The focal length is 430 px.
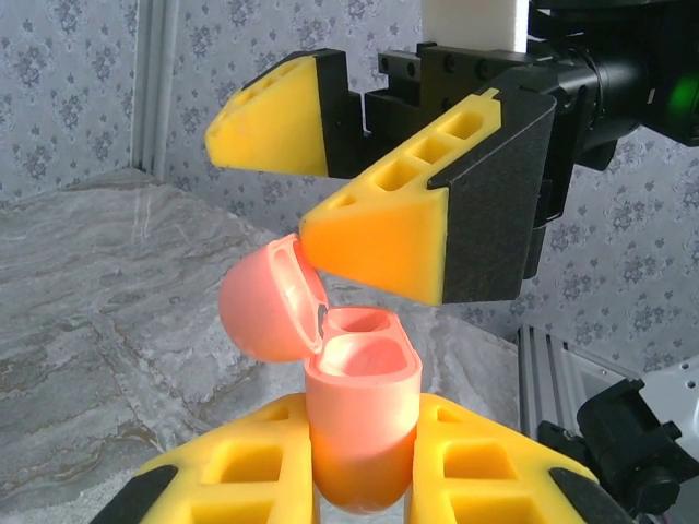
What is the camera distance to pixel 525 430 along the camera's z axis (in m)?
0.514

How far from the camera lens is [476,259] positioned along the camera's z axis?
115 millimetres

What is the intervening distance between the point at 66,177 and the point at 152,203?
0.134 metres

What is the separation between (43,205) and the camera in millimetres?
573

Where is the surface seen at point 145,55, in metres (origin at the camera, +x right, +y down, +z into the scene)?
(-0.336, -0.334, 0.683)

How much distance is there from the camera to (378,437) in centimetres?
6.9

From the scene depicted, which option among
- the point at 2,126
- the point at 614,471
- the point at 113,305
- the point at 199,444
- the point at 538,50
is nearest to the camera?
the point at 199,444

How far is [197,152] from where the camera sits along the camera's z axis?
0.765 m

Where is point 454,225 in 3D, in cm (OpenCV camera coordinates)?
(2.4, -0.9, 10.4)

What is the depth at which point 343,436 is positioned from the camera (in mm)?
69

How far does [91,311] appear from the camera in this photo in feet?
1.490

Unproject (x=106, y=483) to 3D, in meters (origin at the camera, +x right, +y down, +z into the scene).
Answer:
(-0.190, 0.169, 0.324)

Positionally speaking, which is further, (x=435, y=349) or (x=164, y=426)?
(x=435, y=349)

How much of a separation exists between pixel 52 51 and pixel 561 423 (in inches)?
32.02

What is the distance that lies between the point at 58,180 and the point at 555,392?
788mm

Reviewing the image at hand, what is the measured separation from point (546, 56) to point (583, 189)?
525mm

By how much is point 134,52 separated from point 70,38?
0.119 meters

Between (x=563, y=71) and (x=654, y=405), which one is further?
(x=654, y=405)

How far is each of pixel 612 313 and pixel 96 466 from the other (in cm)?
69.6

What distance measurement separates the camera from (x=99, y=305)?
0.465 metres

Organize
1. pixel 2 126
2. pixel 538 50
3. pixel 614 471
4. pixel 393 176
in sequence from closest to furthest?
pixel 393 176
pixel 538 50
pixel 614 471
pixel 2 126

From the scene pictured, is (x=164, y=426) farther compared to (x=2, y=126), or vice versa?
(x=2, y=126)

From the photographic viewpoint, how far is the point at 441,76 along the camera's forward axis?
0.519 ft
